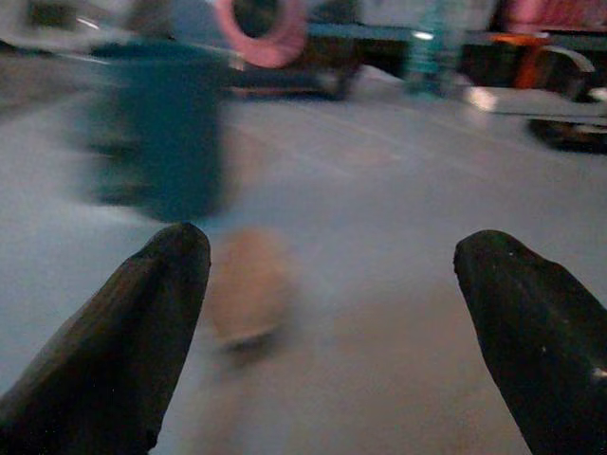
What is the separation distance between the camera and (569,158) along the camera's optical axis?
0.335 m

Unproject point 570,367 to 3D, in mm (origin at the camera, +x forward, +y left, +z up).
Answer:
(61, -43, -23)

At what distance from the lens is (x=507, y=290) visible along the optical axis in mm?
76

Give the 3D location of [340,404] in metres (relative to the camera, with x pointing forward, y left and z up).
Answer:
(0.118, -0.011, -0.056)

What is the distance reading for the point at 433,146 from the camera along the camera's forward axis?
1.139 ft

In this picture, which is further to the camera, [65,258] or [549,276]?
[65,258]

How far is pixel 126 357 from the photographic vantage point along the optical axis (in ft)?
0.207

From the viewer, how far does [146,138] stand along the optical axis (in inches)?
7.61

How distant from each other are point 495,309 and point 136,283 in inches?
2.83

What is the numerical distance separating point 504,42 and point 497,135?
25.9cm

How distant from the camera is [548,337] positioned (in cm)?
6.5

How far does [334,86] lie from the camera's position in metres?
0.486

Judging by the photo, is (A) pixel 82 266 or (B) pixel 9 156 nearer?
(A) pixel 82 266

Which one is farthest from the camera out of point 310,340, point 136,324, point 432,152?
point 432,152

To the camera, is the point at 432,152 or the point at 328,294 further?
the point at 432,152

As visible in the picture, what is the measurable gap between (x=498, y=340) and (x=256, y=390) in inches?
2.95

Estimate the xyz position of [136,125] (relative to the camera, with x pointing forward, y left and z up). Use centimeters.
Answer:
(19.0, 8.3, 4.8)

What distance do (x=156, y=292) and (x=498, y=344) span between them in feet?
0.228

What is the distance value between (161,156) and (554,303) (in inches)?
7.24

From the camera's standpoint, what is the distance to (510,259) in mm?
81

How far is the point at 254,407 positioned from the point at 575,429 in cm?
8.3

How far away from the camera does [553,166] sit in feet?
1.043

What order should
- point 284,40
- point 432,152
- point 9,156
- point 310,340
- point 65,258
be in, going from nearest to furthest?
point 310,340, point 65,258, point 9,156, point 432,152, point 284,40
